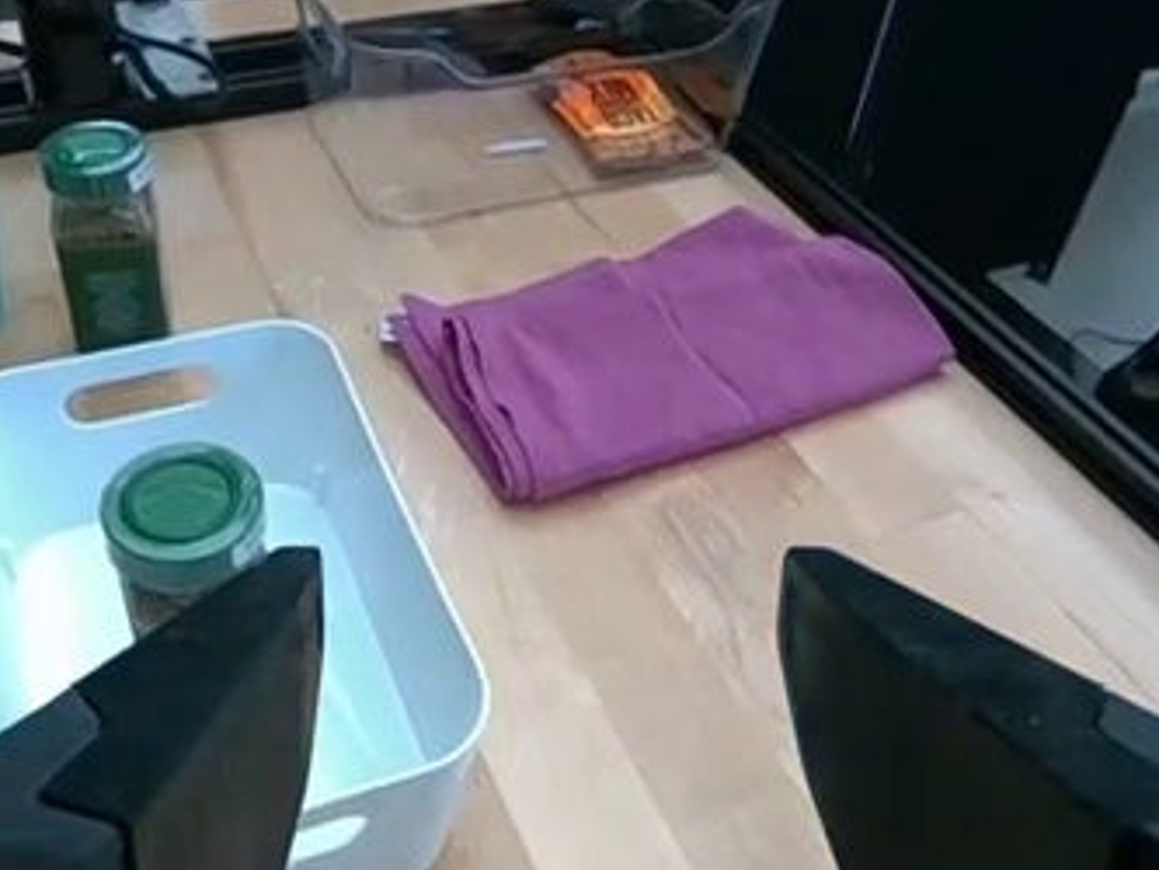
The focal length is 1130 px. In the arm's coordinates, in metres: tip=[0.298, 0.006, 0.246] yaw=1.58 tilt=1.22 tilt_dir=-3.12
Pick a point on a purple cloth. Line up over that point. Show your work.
Purple cloth: at (669, 353)
Spot straight below the gripper: below the picture
Gap right in the picture ≈ 0.088 m
Gap up in the picture ≈ 0.338 m
Picture right, in the arm's axes = (cos(yaw), sin(yaw)) = (cos(1.58), sin(1.58)) = (-0.009, 1.000)
Picture up, in the arm's axes = (-sin(yaw), cos(yaw)) = (-1.000, -0.009)
Move = gap right × picture right + gap up × picture up = 0.088 × (-0.009, 1.000) + 0.338 × (-1.000, -0.009) = (-0.339, 0.085) m
Goal = tip + move = (0.298, 0.006) + (-0.339, 0.085) = (-0.041, 0.091) m
Length of the move = √((-0.339)² + 0.085²) = 0.349 m
Lined up already (within 0.02 m)? 0.349 ≥ 0.02, so no
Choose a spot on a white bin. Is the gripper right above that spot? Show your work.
White bin: at (36, 461)
Spot straight below the gripper: below the picture
Gap right in the picture ≈ -0.167 m
Gap up in the picture ≈ 0.230 m
Picture right, in the arm's axes = (cos(yaw), sin(yaw)) = (cos(1.58), sin(1.58)) = (-0.009, 1.000)
Picture up, in the arm's axes = (-sin(yaw), cos(yaw)) = (-1.000, -0.009)
Move = gap right × picture right + gap up × picture up = -0.167 × (-0.009, 1.000) + 0.230 × (-1.000, -0.009) = (-0.228, -0.169) m
Goal = tip + move = (0.298, 0.006) + (-0.228, -0.169) = (0.070, -0.163) m
Length of the move = √((-0.228)² + (-0.169)²) = 0.284 m
Lined up (within 0.02 m)? 0.284 ≥ 0.02, so no
